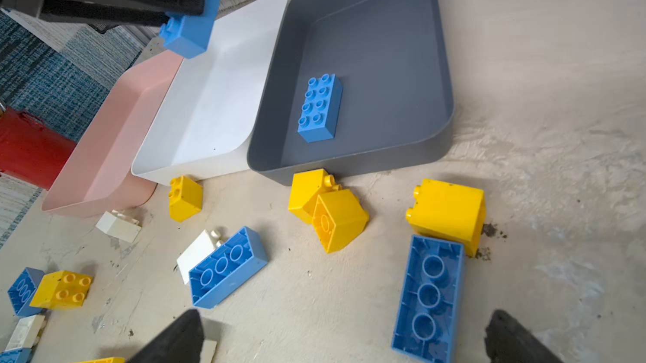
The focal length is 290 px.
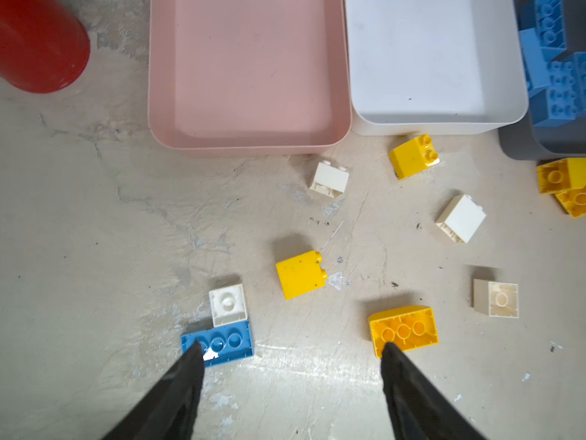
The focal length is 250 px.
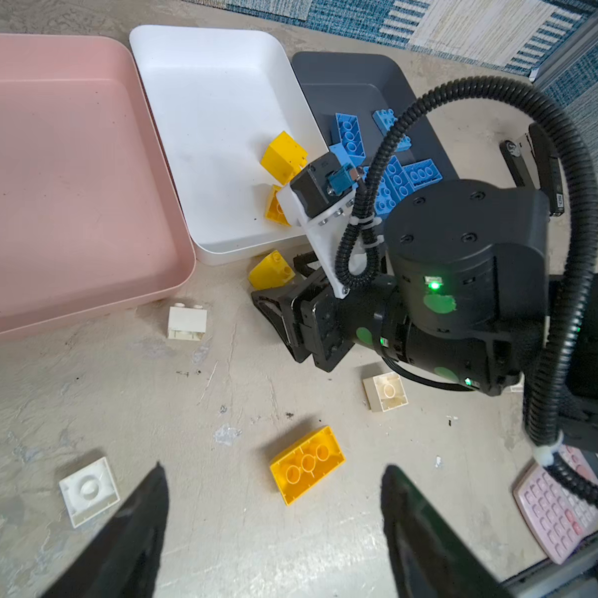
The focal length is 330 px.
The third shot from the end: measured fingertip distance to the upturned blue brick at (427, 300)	101 mm.
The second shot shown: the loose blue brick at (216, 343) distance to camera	233 mm.
